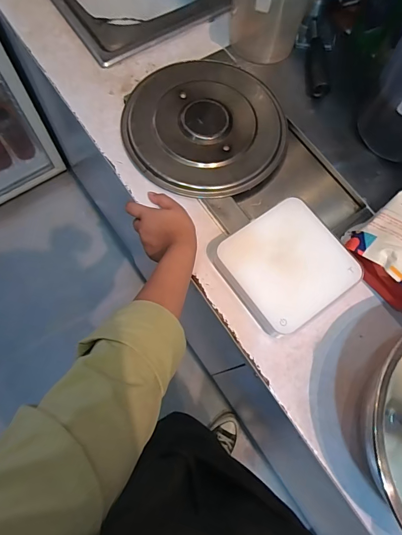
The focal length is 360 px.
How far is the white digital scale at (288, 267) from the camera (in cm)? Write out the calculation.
Endpoints: (249, 222), (320, 312)
Actual size ≈ 16.4 cm
Size in the image = √((320 - 249)² + (312 - 222)²) = 115 px
Depth = focal length × actual size / size in the image = 360 × 16.4 / 115 = 51.3 cm
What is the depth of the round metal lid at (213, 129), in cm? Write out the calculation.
Endpoints: (120, 129), (287, 129)
Actual size ≈ 27.9 cm
Size in the image = 287 - 120 = 167 px
Depth = focal length × actual size / size in the image = 360 × 27.9 / 167 = 60.1 cm
